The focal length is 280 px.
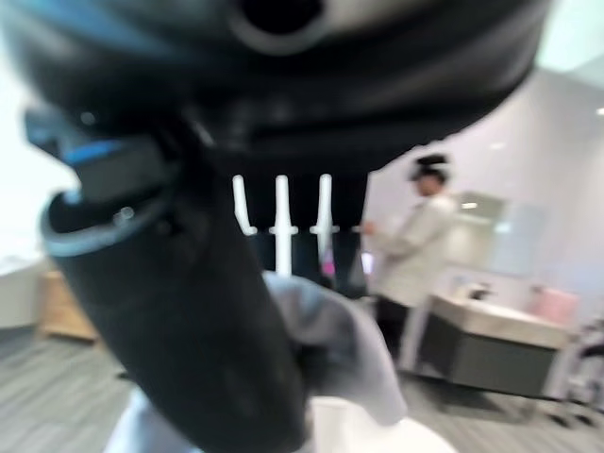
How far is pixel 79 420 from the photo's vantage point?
125.7 cm

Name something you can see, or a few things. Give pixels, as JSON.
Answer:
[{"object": "person", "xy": [415, 237]}]

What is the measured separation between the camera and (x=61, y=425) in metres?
1.21

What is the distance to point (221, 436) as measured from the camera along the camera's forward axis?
0.08 m

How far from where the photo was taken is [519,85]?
0.199ft

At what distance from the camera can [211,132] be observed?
6.1 centimetres

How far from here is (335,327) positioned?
9.5 centimetres

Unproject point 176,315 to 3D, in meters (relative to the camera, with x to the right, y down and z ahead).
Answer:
(-0.027, 0.018, 0.063)

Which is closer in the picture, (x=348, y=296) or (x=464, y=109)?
(x=464, y=109)

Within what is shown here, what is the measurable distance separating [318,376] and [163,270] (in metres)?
0.06

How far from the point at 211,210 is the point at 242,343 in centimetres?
3.3

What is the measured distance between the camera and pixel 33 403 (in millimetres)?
1282

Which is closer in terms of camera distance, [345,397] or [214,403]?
[214,403]

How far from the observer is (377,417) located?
11.5 centimetres

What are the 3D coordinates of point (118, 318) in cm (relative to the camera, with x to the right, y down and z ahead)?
(-3.9, 1.8, 6.2)

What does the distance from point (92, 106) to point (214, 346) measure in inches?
2.18

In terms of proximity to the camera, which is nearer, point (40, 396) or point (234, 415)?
point (234, 415)

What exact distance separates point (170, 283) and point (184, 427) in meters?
0.04
